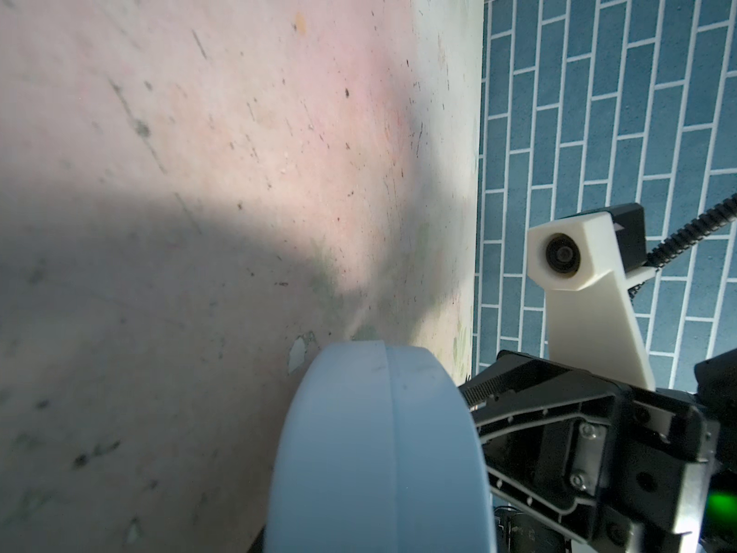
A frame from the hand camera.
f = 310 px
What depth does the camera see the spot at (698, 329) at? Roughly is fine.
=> ~20 inches.
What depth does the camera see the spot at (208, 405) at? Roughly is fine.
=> ~3 inches.
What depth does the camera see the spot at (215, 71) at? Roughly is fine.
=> ~3 inches.
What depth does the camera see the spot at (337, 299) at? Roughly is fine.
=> ~5 inches.
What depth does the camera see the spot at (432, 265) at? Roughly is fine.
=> ~11 inches.
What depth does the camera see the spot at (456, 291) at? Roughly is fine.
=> ~16 inches.
